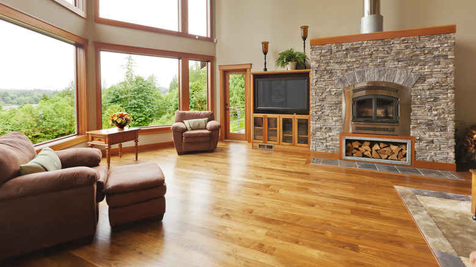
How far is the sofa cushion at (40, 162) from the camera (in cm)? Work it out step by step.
Endpoints: (19, 167), (60, 161)
Actual size ≈ 34.4 cm
Size in the image = √((60 − 19)² + (167 − 161)²) = 41 px
Focal length ≈ 250 px
Distance from the camera = focal length × actual size ÷ size in the image = 250 × 34.4 ÷ 41 = 209.8 cm
